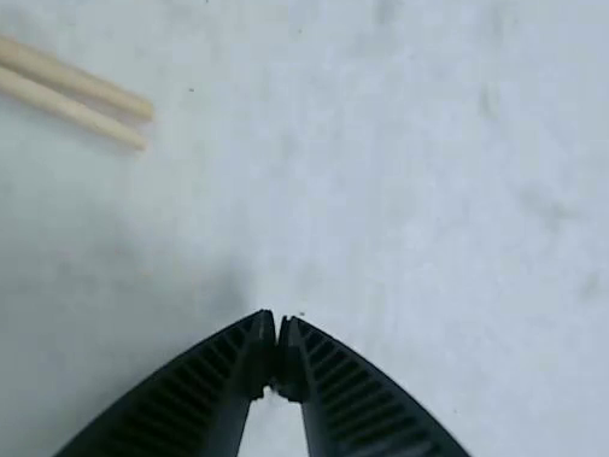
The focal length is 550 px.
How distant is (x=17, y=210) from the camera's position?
0.124 meters

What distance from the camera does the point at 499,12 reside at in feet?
0.569

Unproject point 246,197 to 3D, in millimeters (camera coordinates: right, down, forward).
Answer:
(-15, -8, 143)

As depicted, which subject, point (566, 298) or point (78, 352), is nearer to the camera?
point (78, 352)

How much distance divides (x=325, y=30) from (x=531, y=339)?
0.112 m

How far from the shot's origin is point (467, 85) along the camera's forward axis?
0.551 ft

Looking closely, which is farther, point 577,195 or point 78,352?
point 577,195

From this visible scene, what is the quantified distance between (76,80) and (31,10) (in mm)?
19

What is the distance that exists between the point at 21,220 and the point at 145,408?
0.192 ft

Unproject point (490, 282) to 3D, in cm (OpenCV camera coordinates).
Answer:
(5.6, 1.6, 16.8)

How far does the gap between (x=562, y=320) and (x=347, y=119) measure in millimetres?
94

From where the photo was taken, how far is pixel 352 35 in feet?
0.509

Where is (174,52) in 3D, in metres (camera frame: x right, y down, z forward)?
(-0.033, -0.045, 0.137)

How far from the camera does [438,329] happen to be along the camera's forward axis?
6.35 inches

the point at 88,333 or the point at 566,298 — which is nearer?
the point at 88,333

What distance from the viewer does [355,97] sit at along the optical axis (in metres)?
0.155

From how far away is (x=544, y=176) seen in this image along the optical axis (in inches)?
6.96

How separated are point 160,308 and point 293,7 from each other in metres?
0.088

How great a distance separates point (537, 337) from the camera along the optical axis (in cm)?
17.4

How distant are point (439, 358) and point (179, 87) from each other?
0.344 ft

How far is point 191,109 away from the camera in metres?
0.139
